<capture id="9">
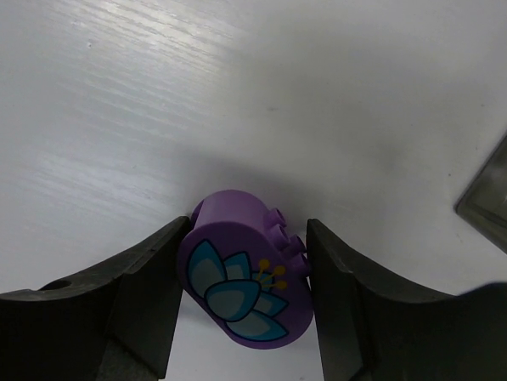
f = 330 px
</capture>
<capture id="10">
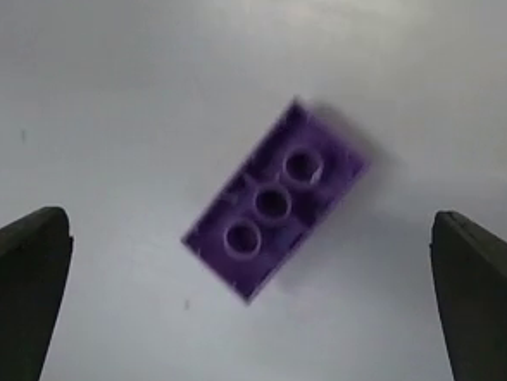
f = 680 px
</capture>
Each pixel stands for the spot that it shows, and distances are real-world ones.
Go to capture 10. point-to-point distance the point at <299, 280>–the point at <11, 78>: 5 inches
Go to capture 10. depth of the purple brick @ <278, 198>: 9 inches
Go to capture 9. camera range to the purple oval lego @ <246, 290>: 5 inches
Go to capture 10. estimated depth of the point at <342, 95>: 9 inches
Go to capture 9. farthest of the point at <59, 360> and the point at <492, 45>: the point at <492, 45>
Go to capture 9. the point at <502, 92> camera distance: 5 inches
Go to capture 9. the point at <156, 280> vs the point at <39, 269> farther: the point at <39, 269>
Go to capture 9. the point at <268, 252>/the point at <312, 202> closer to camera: the point at <268, 252>
